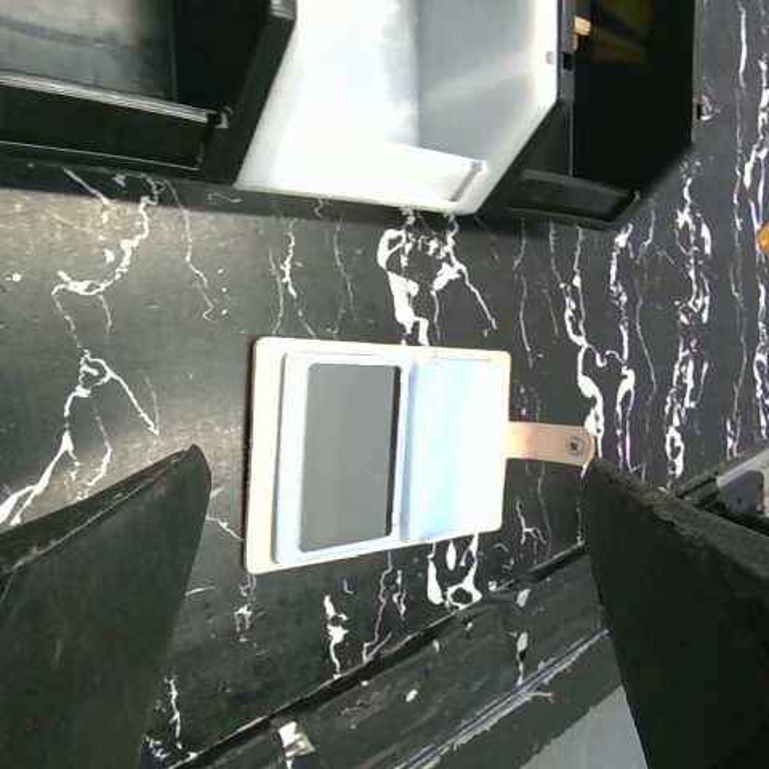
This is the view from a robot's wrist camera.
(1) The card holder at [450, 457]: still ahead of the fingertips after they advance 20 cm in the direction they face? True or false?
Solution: False.
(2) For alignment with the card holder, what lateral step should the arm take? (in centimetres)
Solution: Right 2.9 cm.
